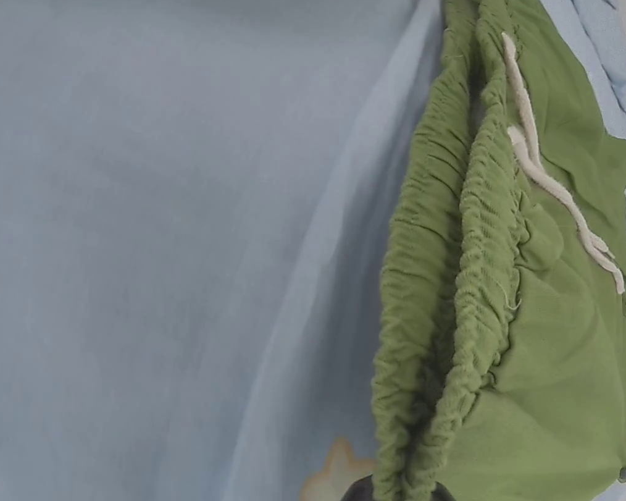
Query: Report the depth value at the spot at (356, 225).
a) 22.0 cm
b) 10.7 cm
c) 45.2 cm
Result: b) 10.7 cm
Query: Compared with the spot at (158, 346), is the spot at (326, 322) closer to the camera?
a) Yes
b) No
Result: b) No
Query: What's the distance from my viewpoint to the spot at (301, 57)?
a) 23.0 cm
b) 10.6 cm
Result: b) 10.6 cm
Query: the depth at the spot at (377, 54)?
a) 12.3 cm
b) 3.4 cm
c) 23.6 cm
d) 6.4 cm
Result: a) 12.3 cm
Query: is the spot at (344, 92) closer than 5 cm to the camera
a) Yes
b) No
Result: b) No
